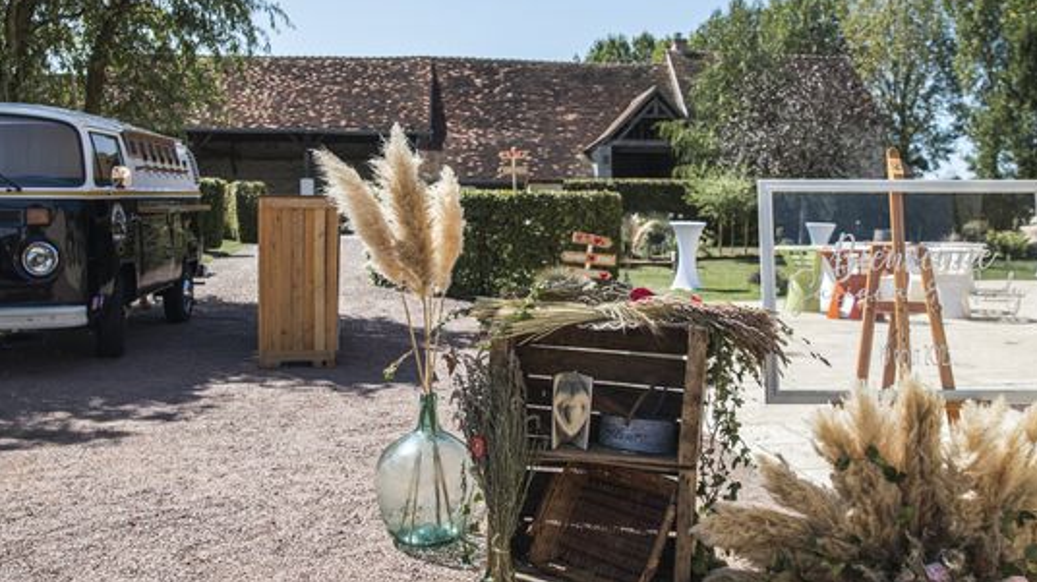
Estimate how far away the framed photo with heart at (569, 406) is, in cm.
380.1
